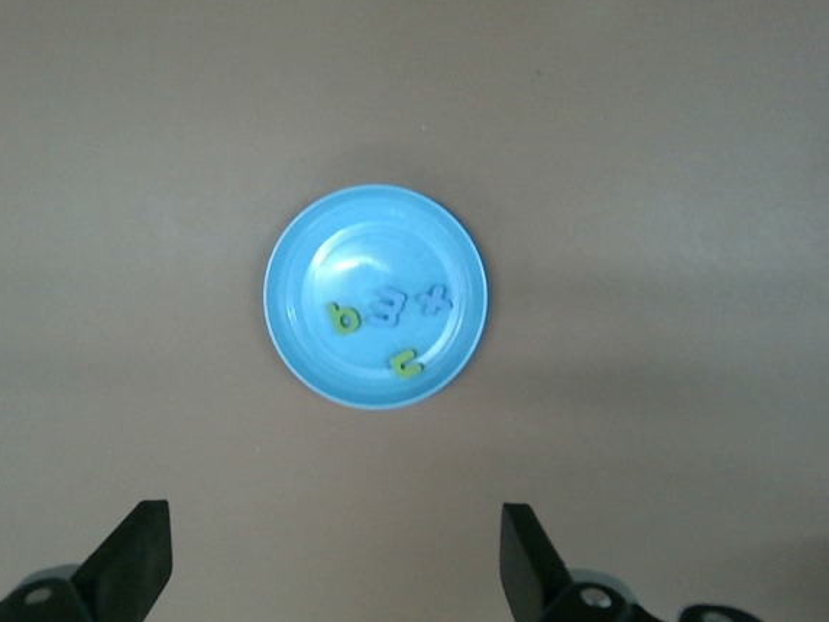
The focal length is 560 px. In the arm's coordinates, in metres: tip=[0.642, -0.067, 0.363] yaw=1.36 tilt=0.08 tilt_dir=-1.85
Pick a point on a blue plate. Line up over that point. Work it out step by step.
Blue plate: at (376, 291)
Where the gripper would land: (389, 357)
Offset right in the picture ≈ -0.010 m
Offset up in the picture ≈ 0.062 m
Picture right, in the arm's axes = (cos(yaw), sin(yaw)) = (cos(1.36), sin(1.36)) = (0.209, 0.978)
Picture up, in the arm's axes = (-sin(yaw), cos(yaw)) = (-0.978, 0.209)
Move = offset right * picture right + offset up * picture up = -0.010 * (0.209, 0.978) + 0.062 * (-0.978, 0.209) = (-0.063, 0.003) m
Goal = tip + move = (0.642, -0.067) + (-0.063, 0.003) = (0.579, -0.064) m
Length of the move = sqrt((-0.063)^2 + 0.003^2) = 0.063 m
Lined up to begin with (within 0.02 m)? 0.063 >= 0.02, so no
